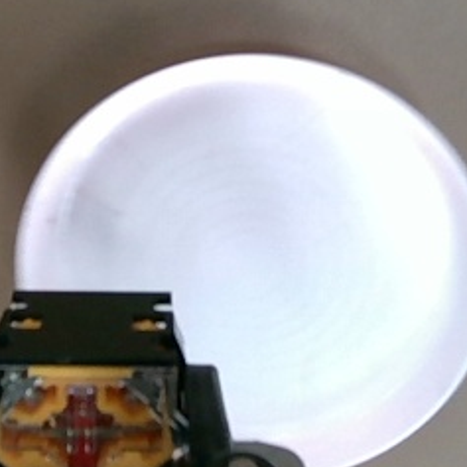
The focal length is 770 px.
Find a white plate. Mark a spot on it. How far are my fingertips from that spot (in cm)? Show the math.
Where the fingertips would meet: at (96, 410), depth ≈ 16.4 cm
White plate: at (274, 190), depth ≈ 30.2 cm
Ahead = object depth - fingertip depth = 30.2 - 16.4 = 13.8 cm
Right of the fingertips ≈ 6.1 cm
Down from the fingertips ≈ -3.7 cm
Distance = sqrt(ahead^2 + right^2 + down^2) = sqrt(13.8^2 + 6.1^2 + (-3.7)^2) = 15.5 cm
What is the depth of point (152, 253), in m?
0.31
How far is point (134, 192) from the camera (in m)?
0.31
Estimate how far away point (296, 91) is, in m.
0.29
